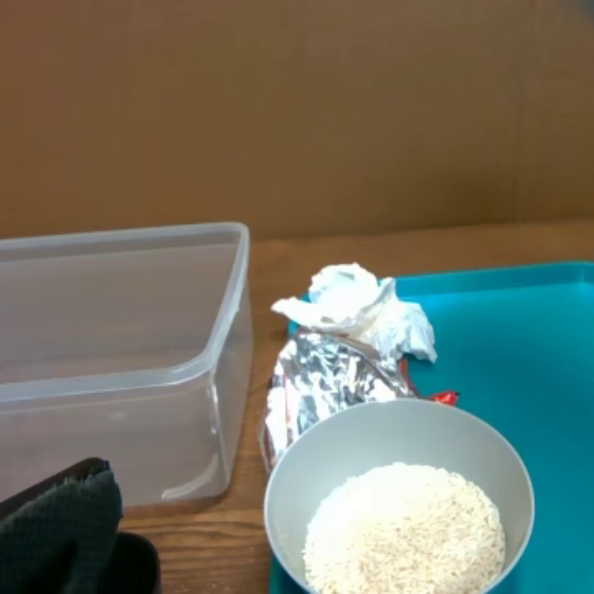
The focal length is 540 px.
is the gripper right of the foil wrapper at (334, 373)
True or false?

True

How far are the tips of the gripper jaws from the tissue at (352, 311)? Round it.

About 29 cm

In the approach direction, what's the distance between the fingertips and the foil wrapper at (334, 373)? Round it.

About 20 cm

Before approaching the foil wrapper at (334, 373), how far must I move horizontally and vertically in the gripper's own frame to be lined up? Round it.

2 cm left, then 11 cm down

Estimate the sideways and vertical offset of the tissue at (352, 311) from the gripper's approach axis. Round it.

2 cm left, then 11 cm down

